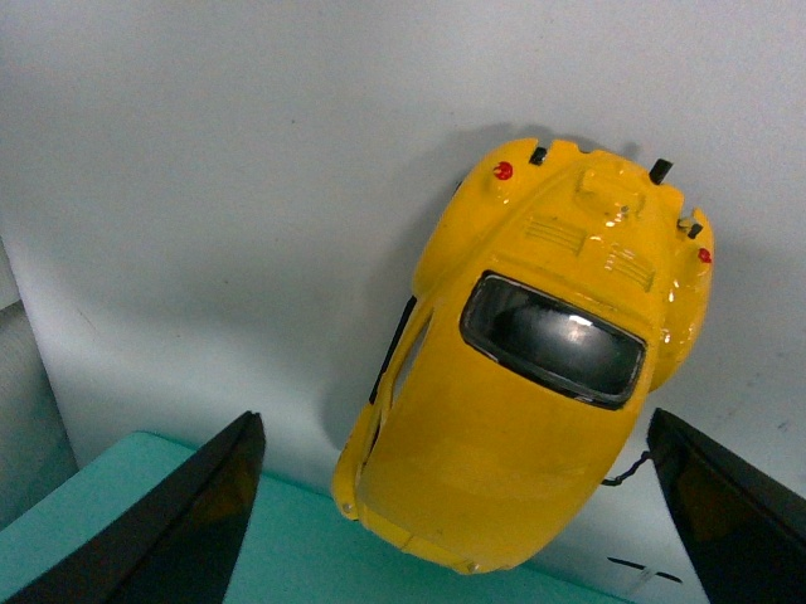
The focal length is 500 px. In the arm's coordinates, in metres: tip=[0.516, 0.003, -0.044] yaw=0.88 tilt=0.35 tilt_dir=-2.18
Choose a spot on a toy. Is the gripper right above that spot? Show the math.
Toy: pixel (561, 288)
Spot straight below the gripper: (446, 414)
Offset right in the image ≈ 0.016 m
Offset up in the image ≈ 0.035 m
Image right, in the arm's axes = (cos(yaw), sin(yaw)) = (cos(0.88), sin(0.88)) = (0.637, 0.771)
Image up, in the arm's axes = (-sin(yaw), cos(yaw)) = (-0.771, 0.637)
Move = offset right * image right + offset up * image up = 0.016 * (0.637, 0.771) + 0.035 * (-0.771, 0.637) = (-0.017, 0.035) m
Goal = tip + move = (0.516, 0.003) + (-0.017, 0.035) = (0.499, 0.038) m
Distance to move = sqrt((-0.017)^2 + 0.035^2) = 0.039 m
Lined up (within 0.02 m)? 0.039 >= 0.02, so no
